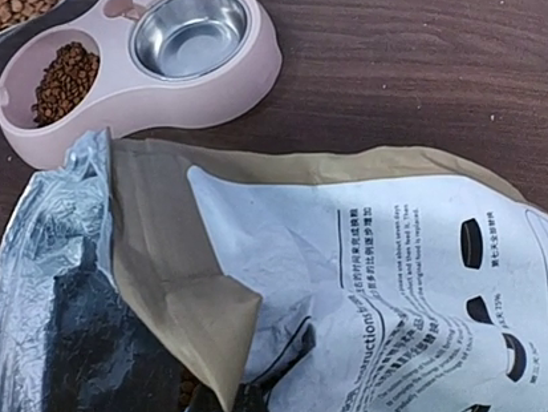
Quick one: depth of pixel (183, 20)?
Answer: Roughly 42.5 cm from the viewpoint.
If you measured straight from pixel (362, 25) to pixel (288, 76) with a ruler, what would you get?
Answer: Around 9.7 cm.
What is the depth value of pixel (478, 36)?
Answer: Around 40.7 cm.
